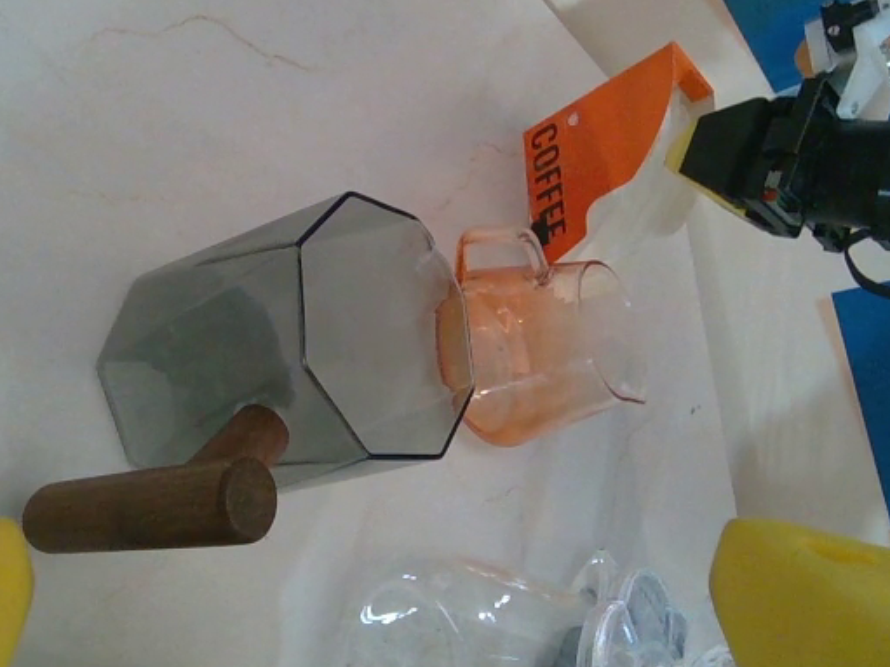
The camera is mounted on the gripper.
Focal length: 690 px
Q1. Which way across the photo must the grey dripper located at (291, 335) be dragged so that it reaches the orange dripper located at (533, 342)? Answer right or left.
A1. right

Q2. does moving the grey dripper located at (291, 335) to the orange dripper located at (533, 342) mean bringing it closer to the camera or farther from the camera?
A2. farther

